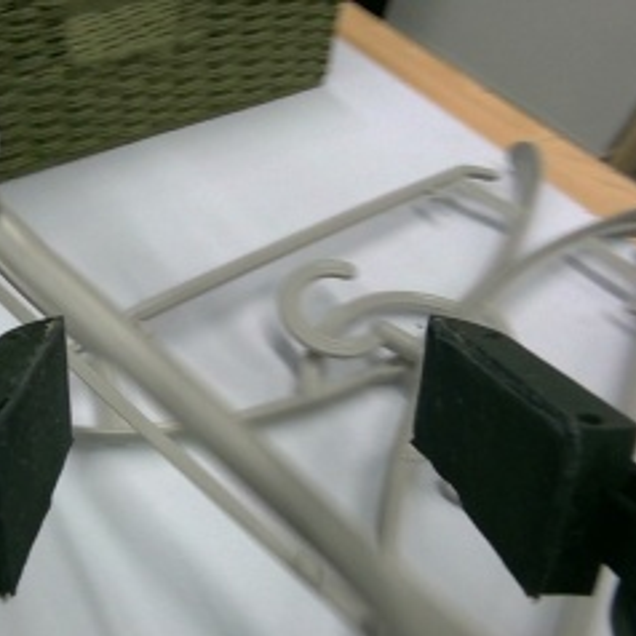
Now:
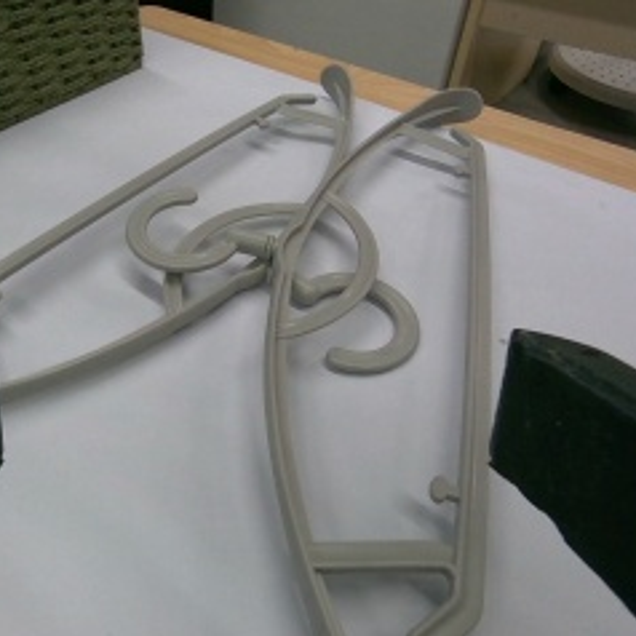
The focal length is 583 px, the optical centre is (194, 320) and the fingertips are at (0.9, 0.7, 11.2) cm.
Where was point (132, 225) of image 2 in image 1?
[286, 291]
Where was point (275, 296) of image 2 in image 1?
[410, 400]
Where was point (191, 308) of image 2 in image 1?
[324, 395]
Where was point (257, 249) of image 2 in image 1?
[402, 350]
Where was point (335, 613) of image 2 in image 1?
out of view
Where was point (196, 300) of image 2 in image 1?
[331, 387]
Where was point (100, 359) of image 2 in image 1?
[230, 424]
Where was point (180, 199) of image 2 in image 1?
[339, 272]
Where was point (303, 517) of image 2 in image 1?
out of view
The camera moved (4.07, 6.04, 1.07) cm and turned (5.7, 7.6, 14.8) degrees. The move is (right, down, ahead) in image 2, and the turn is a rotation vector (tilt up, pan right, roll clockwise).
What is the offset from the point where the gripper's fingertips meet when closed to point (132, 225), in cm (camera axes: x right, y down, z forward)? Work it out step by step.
In image 1: (286, 291)
Lens distortion: small
Without the rotation = (286, 291) rotated by (-5.7, -7.6, -14.8) degrees = (206, 336)
Parallax in y = 336 - 225 = 111 px
Pixels from centre = 336 - 320 = 16 px
Depth = (focal length × move down - pixels from centre × move ahead) / parallax = (583 × 6.04 - 16 × 1.07) / 111 = (3521.32 - 17.12) / 111 = 3504.2 / 111 = 31.6 cm
Right of the camera = (x - centre x) × depth / focal length = (132 - 194) × 31.6 / 583 = -3.4 cm
Down from the camera = (y - centre y) × depth / focal length = (225 - 320) × 31.6 / 583 = -5.1 cm
Offset = (right, down, depth) - fingertips = (-3.4, -5.1, 31.6) - (0.9, 0.7, 11.2) = (-4.3, -5.8, 20.4) cm
Between the fingers? no
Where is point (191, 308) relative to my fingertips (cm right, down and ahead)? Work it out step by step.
In image 1: (324, 395)
Lens distortion: small
Without the rotation = (324, 395) rotated by (-5.7, -7.6, -14.8) degrees = (269, 426)
Parallax in y = 426 - 308 = 118 px
Pixels from centre = 426 - 320 = 106 px
Depth = (focal length × move down - pixels from centre × move ahead) / parallax = (583 × 6.04 - 106 × 1.07) / 118 = (3521.32 - 113.42) / 118 = 3407.9 / 118 = 28.9 cm
Right of the camera = (x - centre x) × depth / focal length = (191 - 194) × 28.9 / 583 = -0.1 cm
Down from the camera = (y - centre y) × depth / focal length = (308 - 320) × 28.9 / 583 = -0.6 cm
Offset = (right, down, depth) - fingertips = (-0.1, -0.6, 28.9) - (0.9, 0.7, 11.2) = (-1.0, -1.3, 17.7) cm
Between the fingers? no
